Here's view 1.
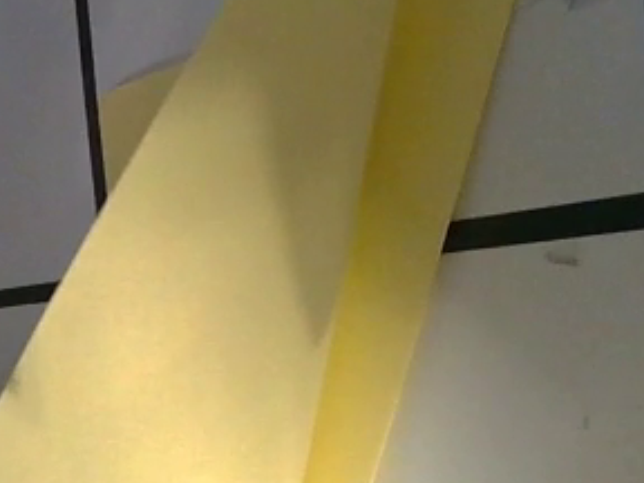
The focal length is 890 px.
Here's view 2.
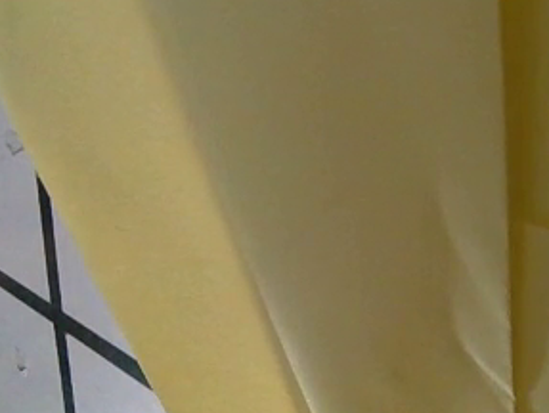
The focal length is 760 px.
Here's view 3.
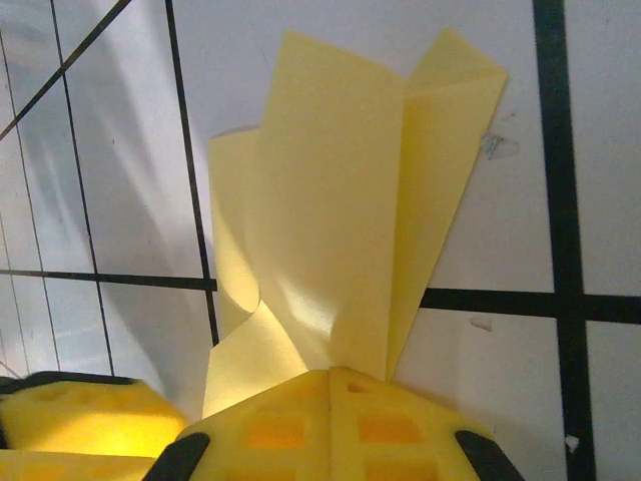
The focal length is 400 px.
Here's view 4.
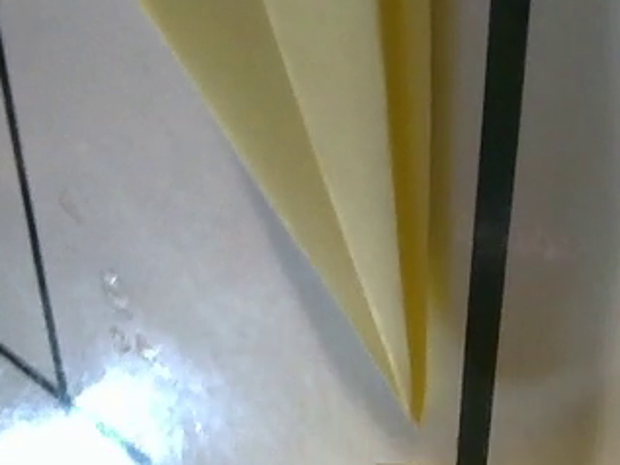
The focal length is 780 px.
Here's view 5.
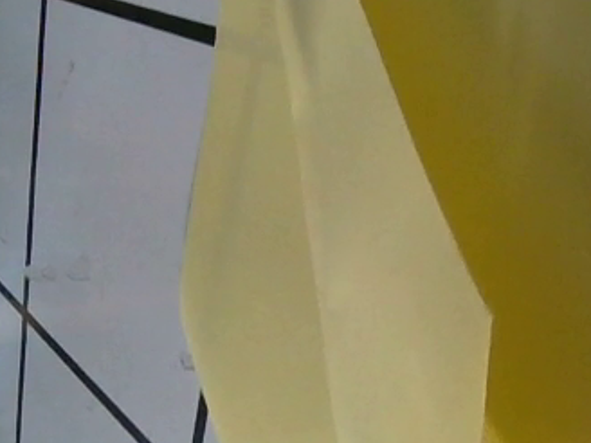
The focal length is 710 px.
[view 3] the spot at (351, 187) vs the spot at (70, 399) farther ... the spot at (70, 399)
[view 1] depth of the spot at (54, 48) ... 17.1 centimeters
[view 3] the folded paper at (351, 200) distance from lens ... 8.3 centimeters
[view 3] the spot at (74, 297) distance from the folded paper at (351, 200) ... 20.4 centimeters
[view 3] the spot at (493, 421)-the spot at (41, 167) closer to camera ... the spot at (493, 421)
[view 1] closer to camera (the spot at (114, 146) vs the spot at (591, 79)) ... the spot at (591, 79)
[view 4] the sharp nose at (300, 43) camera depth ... 8.3 centimeters
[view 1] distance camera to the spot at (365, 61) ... 11.8 centimeters
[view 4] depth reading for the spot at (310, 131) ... 8.6 centimeters
